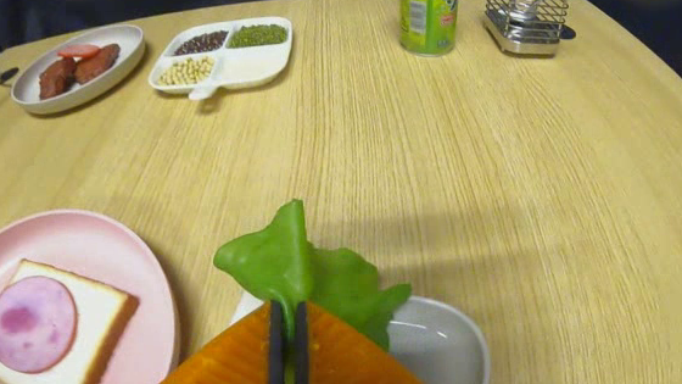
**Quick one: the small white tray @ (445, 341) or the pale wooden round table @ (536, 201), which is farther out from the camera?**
the pale wooden round table

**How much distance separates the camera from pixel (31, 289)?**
195 mm

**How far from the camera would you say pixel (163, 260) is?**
252 mm

